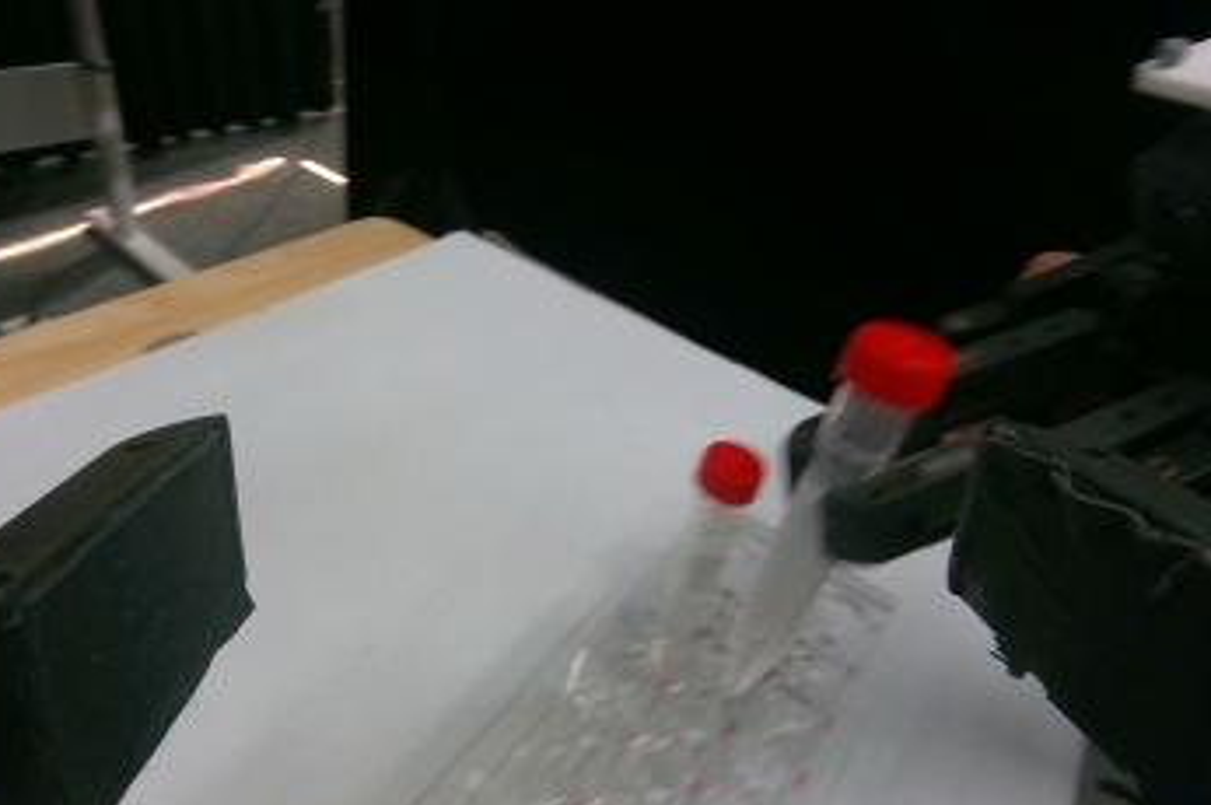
Measured across, the red cap near (897, 358) comes to 0.8 inches.
